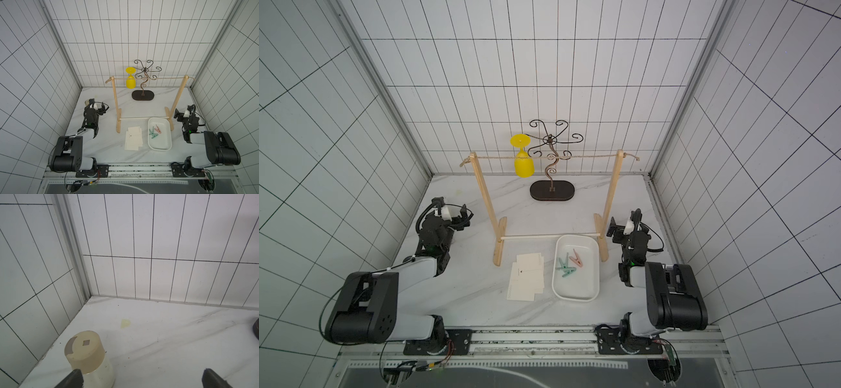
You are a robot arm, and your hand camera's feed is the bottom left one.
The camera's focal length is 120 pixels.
Straight-line range from the fingertips to the small cream-capped jar @ (x=91, y=359): 0.10 meters.
